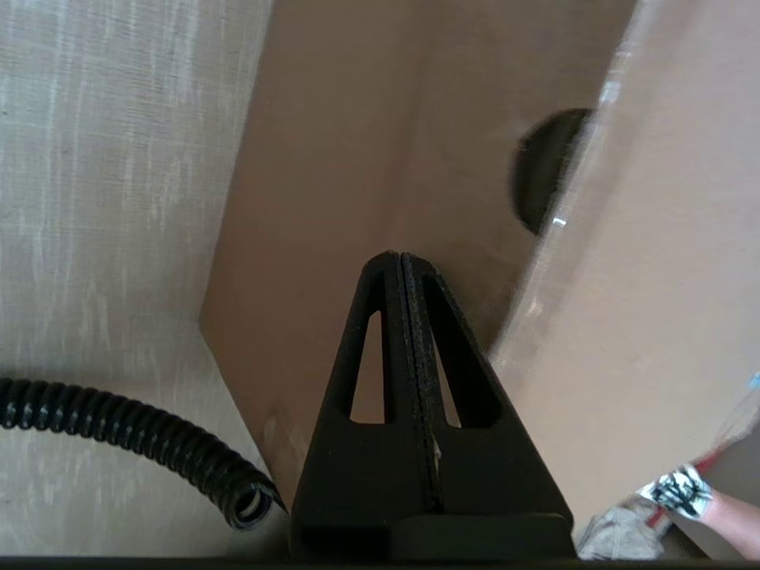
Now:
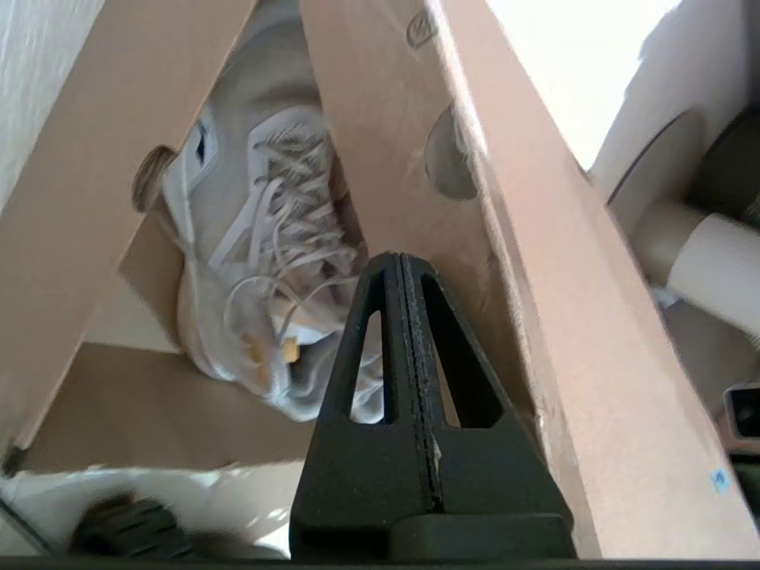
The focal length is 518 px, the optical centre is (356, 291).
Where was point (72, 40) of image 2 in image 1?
out of view
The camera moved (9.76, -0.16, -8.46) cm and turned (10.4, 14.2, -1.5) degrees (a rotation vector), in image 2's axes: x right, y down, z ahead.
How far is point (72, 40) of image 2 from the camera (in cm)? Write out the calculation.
Same point in image 1: out of view, so can't triangulate
Estimated depth ≈ 26.1 cm
